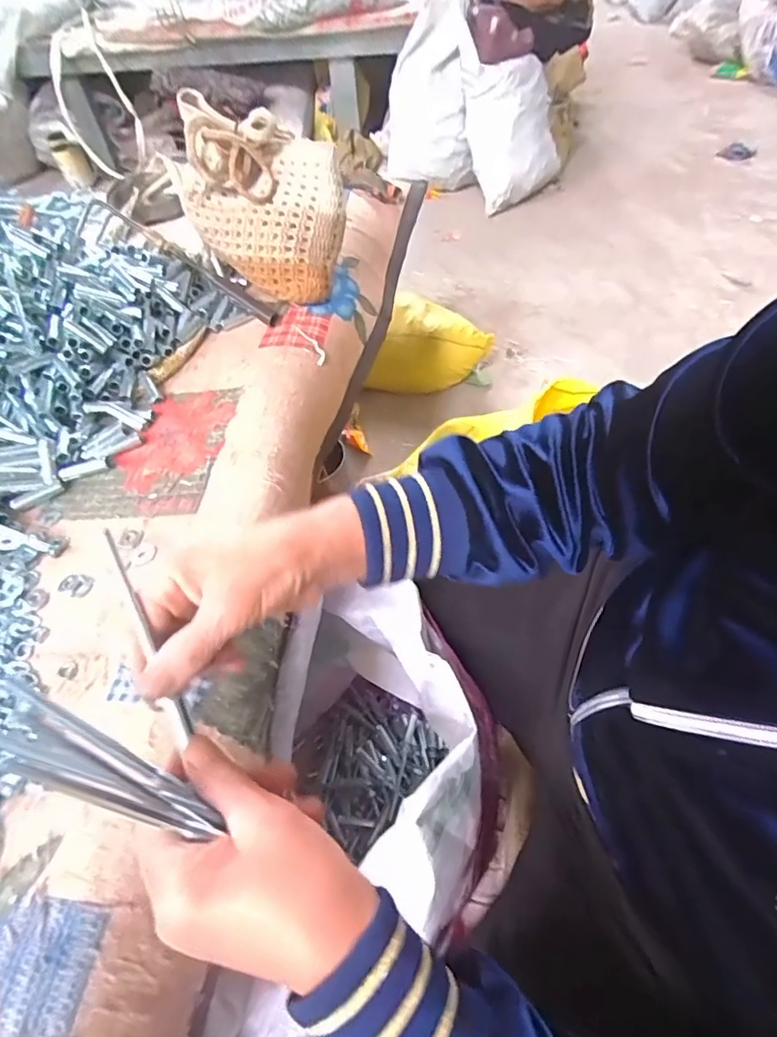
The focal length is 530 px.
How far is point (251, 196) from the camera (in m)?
0.555
